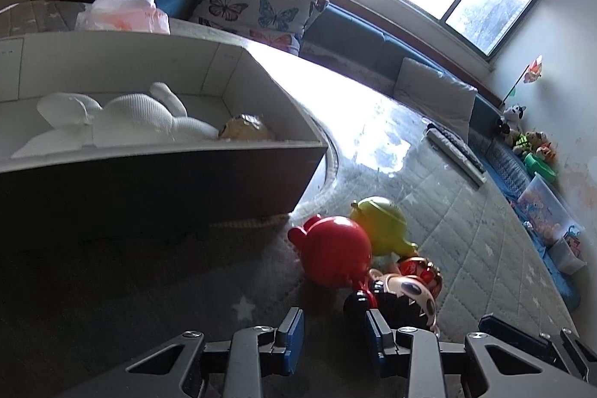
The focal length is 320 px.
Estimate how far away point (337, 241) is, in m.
0.195
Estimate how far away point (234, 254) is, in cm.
20.7
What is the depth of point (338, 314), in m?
0.219
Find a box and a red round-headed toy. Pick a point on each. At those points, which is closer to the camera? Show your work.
Box: pixel (90, 193), depth ≈ 12.5 cm
Red round-headed toy: pixel (333, 247), depth ≈ 19.5 cm
Compare the depths: 12.5 < 19.5
Answer: box
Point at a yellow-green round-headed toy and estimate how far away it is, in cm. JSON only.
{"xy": [383, 222], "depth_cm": 24.0}
